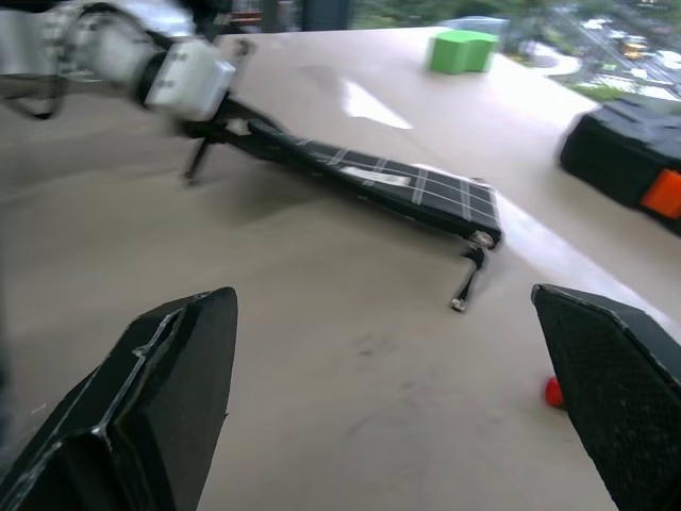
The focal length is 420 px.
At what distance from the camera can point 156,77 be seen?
0.924 feet

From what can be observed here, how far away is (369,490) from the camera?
0.592ft

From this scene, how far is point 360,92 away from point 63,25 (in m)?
0.339

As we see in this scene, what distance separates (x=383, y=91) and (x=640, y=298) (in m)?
0.388

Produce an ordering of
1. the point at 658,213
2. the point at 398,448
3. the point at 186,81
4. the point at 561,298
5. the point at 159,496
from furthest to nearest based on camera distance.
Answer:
the point at 658,213
the point at 186,81
the point at 398,448
the point at 561,298
the point at 159,496

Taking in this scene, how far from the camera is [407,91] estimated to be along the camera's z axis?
560mm

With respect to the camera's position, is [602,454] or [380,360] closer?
[602,454]

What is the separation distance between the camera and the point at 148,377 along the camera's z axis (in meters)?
0.062

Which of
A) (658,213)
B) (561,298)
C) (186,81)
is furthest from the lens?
(658,213)

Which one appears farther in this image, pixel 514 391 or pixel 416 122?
pixel 416 122

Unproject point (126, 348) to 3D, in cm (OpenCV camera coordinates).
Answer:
(-3.3, 1.5, 6.6)

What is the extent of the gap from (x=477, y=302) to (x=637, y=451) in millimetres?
214

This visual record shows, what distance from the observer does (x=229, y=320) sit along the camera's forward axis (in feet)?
0.307

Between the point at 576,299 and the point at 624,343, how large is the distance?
0.054 feet

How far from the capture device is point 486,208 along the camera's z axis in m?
0.328

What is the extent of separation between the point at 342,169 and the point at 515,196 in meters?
0.171

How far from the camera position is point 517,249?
1.047ft

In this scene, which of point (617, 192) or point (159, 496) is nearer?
point (159, 496)

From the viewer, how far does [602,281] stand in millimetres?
302

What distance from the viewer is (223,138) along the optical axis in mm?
322

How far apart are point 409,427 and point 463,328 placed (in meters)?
0.078

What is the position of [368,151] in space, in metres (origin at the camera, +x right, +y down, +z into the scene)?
(0.033, -0.103, 0.415)

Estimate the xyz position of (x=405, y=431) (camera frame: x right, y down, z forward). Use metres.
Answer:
(0.035, 0.087, 0.205)
